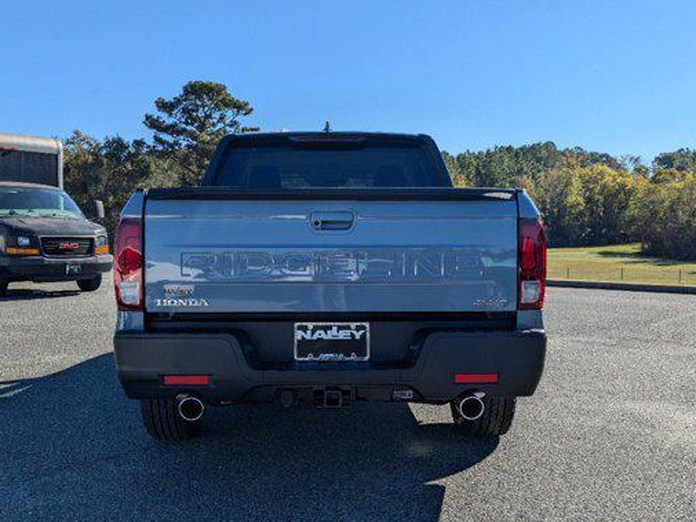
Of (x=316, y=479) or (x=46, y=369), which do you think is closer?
(x=316, y=479)

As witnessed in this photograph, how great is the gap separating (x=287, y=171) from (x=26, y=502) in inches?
111

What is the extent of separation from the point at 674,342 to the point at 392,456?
240 inches

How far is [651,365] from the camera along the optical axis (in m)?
7.30

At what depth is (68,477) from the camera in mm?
3845

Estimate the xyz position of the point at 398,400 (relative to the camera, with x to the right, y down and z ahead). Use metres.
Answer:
(0.26, 0.72, 3.57)

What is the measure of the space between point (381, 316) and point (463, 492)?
104cm

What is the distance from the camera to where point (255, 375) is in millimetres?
3453

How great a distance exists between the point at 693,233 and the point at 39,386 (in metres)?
50.4

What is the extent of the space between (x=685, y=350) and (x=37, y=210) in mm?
11511

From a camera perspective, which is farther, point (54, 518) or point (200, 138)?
point (200, 138)

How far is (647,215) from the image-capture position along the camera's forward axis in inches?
2272

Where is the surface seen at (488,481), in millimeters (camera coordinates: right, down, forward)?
(773, 1213, 3814)

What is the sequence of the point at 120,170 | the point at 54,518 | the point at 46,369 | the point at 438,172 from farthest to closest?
the point at 120,170, the point at 46,369, the point at 438,172, the point at 54,518

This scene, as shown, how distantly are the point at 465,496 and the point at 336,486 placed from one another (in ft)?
2.24

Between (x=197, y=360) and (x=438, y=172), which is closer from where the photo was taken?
(x=197, y=360)

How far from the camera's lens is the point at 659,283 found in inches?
783

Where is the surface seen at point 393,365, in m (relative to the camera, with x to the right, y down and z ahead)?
(0.23, 0.53, 3.54)

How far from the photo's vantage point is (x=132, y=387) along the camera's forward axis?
356cm

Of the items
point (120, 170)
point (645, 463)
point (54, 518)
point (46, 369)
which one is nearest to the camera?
point (54, 518)

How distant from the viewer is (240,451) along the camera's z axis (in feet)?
14.3

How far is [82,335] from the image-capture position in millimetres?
8723

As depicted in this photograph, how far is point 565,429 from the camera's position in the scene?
16.0ft
